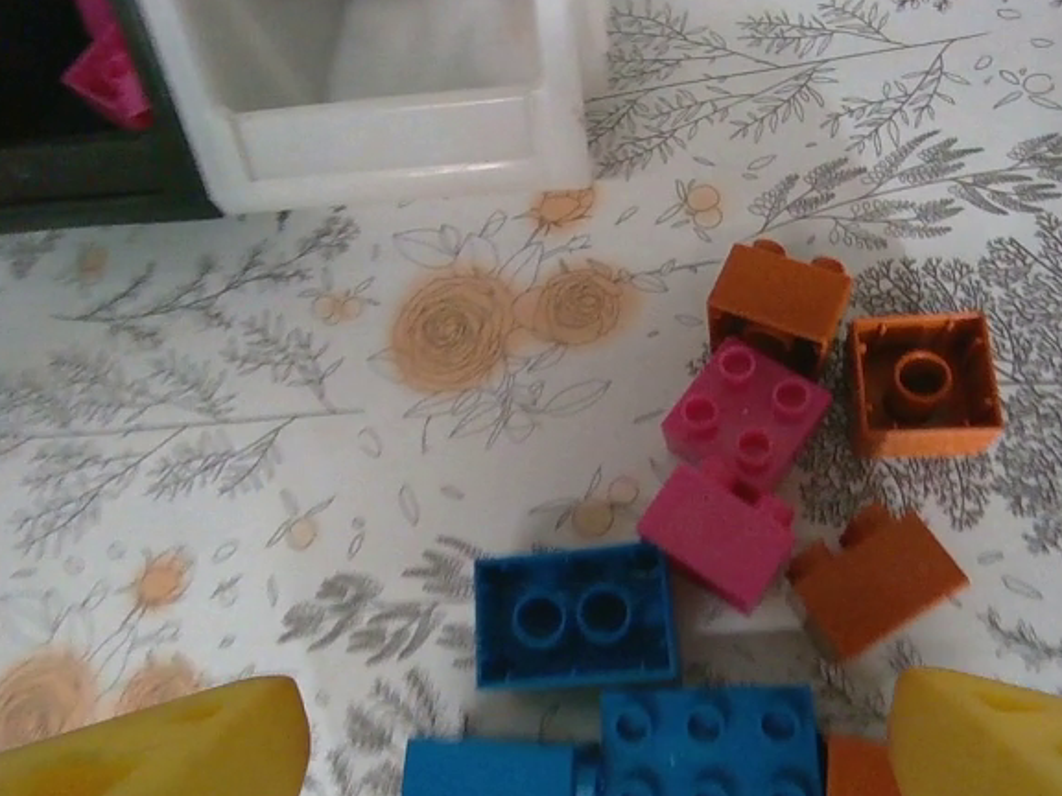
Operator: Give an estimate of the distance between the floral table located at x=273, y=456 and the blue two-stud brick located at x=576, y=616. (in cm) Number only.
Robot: 12
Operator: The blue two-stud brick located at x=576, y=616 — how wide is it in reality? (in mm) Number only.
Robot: 31
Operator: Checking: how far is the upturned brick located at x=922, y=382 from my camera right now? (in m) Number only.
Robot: 0.18
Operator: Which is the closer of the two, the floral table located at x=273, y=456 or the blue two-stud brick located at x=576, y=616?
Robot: blue two-stud brick
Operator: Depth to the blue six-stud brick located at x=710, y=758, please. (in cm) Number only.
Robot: 16
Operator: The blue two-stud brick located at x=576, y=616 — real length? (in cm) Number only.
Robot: 5
